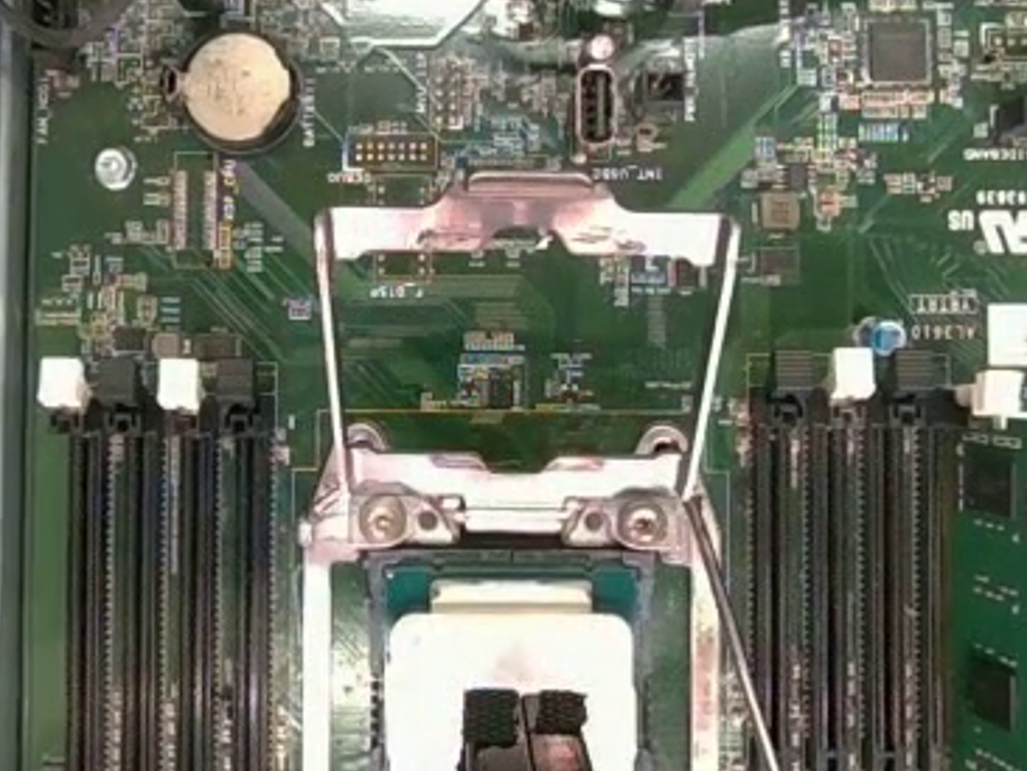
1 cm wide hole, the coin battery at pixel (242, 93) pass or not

no

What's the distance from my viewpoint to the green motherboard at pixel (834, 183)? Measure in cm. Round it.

Somewhere near 21 cm.

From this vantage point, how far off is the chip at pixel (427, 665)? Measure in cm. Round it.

Roughly 19 cm from the viewpoint.

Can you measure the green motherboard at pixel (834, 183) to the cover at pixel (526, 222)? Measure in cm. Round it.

Straight line: 6 cm.

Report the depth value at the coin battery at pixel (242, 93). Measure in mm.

Close to 202 mm.

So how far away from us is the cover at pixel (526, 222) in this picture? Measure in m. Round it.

It's about 0.20 m away.

